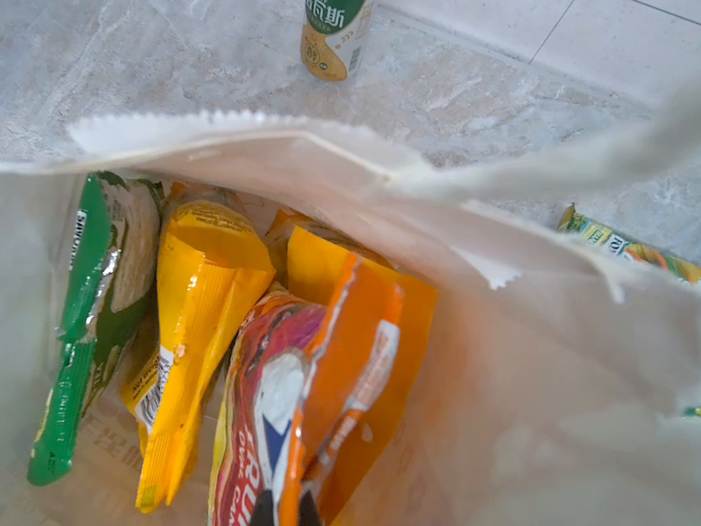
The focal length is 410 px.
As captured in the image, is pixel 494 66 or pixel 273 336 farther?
pixel 494 66

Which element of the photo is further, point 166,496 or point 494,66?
point 494,66

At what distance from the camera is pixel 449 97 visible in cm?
46.6

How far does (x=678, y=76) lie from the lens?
49.1 cm

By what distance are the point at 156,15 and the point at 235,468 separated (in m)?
0.48

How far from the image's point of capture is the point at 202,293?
0.16m

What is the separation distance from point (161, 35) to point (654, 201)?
1.757 ft

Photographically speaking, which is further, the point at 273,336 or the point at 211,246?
the point at 211,246

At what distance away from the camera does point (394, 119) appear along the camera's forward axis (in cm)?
44.3

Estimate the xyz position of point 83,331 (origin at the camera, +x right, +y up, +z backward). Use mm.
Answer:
(-108, -26, -149)

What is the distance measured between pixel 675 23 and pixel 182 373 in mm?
537

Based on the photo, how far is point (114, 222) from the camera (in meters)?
0.15

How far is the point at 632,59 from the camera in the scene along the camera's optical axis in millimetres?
490

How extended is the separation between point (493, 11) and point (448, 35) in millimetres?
49

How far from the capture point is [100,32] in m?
0.41

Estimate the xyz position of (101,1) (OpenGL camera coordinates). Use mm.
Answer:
(-279, 274, -426)

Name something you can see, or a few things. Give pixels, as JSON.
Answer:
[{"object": "orange-red packet", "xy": [252, 379]}]

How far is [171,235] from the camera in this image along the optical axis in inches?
6.67
